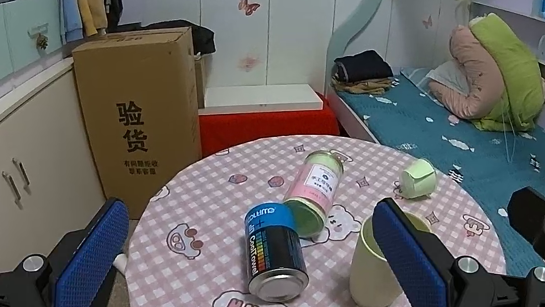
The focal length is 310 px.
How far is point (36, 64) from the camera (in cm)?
94.5
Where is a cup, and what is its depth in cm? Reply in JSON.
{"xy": [376, 288], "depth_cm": 25.4}
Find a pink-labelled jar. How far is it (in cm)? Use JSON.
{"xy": [310, 196], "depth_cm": 38.2}
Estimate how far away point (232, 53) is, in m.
1.809
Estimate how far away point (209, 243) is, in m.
0.393
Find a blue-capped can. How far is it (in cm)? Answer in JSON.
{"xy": [274, 257], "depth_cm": 29.5}
